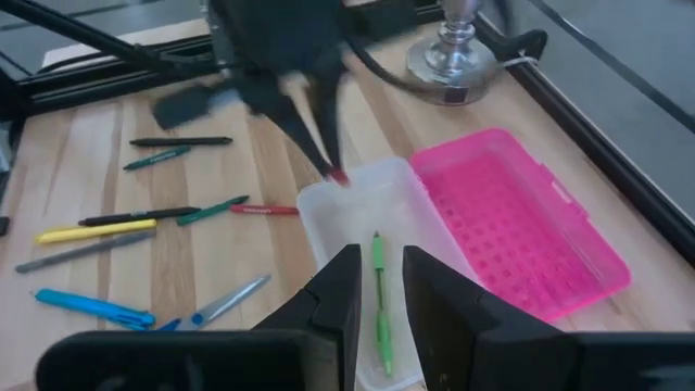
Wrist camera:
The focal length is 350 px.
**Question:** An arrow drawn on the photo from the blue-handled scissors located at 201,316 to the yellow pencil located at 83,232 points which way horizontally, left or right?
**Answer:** left

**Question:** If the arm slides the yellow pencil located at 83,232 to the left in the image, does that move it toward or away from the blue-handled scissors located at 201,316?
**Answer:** away from

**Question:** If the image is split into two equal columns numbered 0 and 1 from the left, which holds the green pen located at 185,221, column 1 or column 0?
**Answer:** column 0

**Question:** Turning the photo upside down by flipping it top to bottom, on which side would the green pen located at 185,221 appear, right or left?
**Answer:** left

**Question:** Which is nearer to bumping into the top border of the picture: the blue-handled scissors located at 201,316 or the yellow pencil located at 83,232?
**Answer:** the yellow pencil

